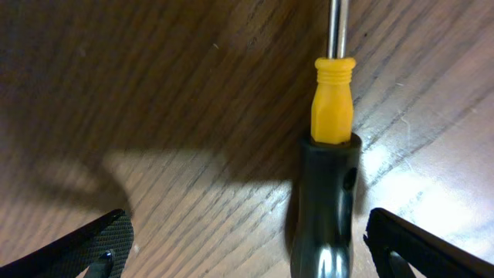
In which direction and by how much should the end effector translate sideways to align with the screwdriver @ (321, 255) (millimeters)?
26 mm to the right.
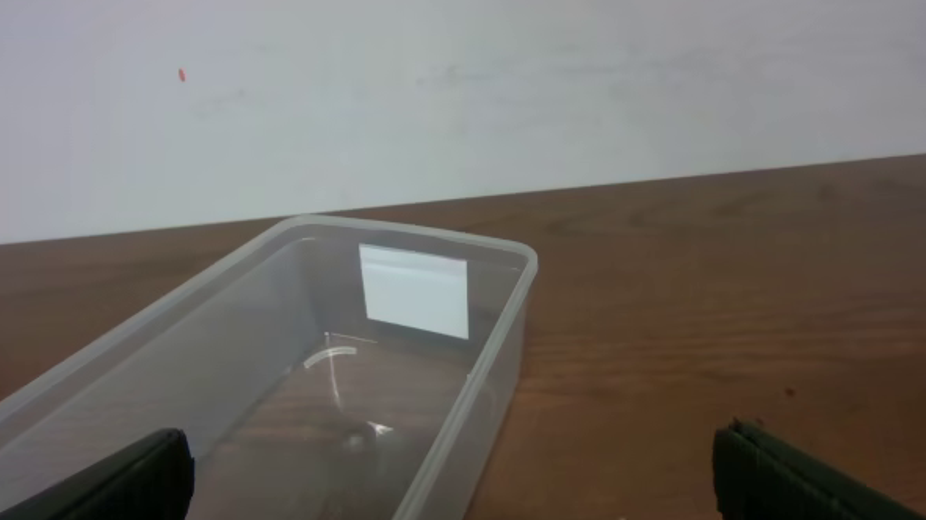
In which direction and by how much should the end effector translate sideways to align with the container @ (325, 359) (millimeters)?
106 mm to the left.
